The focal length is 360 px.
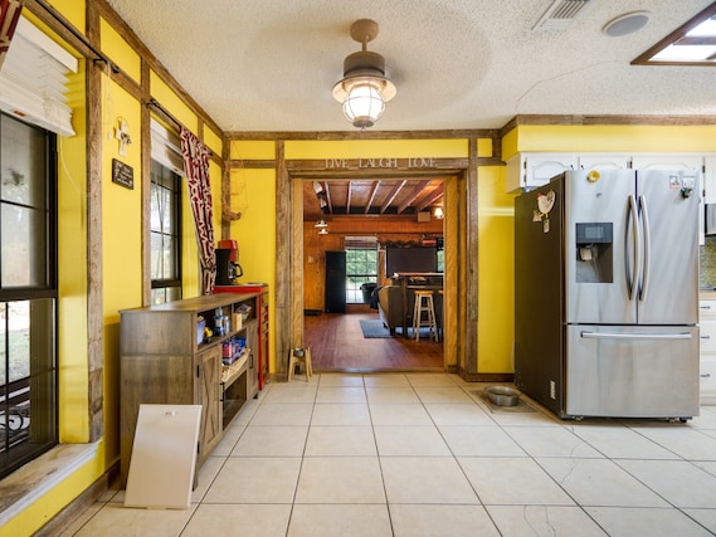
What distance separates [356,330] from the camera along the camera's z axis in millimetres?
7073

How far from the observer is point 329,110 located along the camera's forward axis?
3.30 m

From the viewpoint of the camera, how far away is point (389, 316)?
6.67 m

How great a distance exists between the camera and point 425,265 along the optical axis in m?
9.85

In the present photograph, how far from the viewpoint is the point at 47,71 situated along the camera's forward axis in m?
1.58

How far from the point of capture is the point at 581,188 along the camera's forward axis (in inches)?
112

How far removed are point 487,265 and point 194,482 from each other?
3225 mm

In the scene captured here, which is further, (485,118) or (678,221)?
(485,118)

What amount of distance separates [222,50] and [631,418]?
13.5 ft

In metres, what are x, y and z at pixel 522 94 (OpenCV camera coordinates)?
(1.40, -1.48, 3.11)

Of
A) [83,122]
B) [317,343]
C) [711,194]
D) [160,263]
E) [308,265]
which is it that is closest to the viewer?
[83,122]

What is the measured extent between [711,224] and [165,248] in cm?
494

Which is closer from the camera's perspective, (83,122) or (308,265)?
(83,122)

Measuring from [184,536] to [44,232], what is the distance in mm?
1596

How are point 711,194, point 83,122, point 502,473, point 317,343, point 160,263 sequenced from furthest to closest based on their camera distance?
point 317,343, point 711,194, point 160,263, point 502,473, point 83,122

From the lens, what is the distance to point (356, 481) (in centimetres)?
200

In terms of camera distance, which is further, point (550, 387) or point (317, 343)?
point (317, 343)

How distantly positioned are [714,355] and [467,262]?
7.08 feet

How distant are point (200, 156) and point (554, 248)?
9.99 ft

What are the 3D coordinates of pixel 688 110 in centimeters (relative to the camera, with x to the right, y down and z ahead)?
(304, -146, 344)

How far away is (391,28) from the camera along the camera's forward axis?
7.08 ft

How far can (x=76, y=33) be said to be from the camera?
1617 millimetres

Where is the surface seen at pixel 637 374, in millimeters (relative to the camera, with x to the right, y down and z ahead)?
(2126, 808, 2832)
